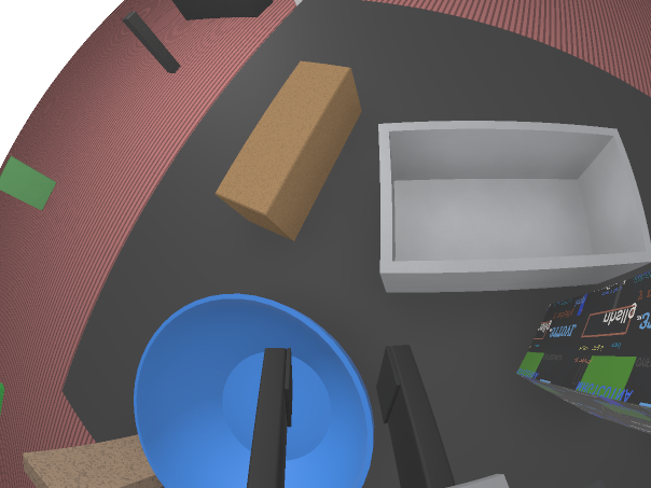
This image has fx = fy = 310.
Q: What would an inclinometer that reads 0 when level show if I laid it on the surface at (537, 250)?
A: About 0°
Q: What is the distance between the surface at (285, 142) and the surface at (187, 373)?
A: About 15.9 cm
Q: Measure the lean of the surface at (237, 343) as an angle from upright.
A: About 44°
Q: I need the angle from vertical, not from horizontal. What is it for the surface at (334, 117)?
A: About 0°
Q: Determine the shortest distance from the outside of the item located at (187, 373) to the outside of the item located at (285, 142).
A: About 4.6 cm
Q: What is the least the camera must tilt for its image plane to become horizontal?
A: About 22°
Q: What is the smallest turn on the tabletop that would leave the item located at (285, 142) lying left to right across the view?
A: About 63°
